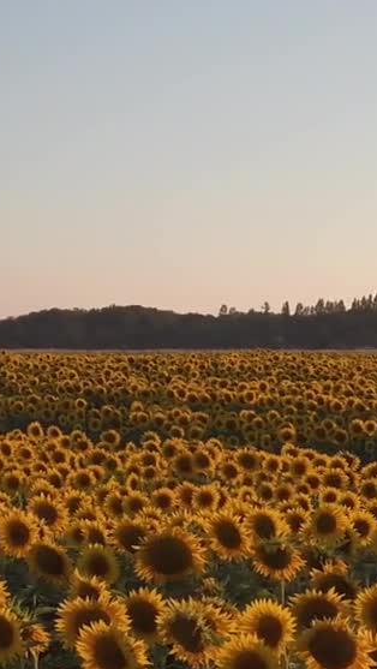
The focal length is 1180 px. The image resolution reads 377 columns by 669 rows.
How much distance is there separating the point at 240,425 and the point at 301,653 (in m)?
17.1

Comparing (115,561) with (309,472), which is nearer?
(115,561)

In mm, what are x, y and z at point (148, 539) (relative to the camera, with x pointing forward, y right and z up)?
(8732, -298, -1524)

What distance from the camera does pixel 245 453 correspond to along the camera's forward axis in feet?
54.5

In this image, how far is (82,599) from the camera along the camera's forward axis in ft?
23.4

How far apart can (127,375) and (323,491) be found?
23857 mm

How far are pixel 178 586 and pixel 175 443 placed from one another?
803 centimetres

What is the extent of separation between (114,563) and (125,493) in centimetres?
407

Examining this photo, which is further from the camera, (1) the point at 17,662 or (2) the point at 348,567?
(2) the point at 348,567

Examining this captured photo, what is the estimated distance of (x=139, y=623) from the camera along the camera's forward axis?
718 cm

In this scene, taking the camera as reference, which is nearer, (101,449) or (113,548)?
(113,548)

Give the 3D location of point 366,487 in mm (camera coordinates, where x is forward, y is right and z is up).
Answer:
(13748, 2058, -1768)

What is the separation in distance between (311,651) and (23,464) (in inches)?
350

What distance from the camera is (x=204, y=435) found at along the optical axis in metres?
24.7

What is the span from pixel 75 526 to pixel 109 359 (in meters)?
34.9

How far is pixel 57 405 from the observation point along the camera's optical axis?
27.7m

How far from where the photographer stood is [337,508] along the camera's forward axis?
11.1 m

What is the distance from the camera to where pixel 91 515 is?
10496 mm

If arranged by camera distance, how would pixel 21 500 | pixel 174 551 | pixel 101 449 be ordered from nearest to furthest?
pixel 174 551 → pixel 21 500 → pixel 101 449

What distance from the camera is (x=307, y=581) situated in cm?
1023

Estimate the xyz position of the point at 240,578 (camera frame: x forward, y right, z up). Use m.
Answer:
(10.41, 0.46, -2.15)

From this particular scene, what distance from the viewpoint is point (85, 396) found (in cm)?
3074

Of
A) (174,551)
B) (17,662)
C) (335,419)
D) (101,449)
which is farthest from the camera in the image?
(335,419)
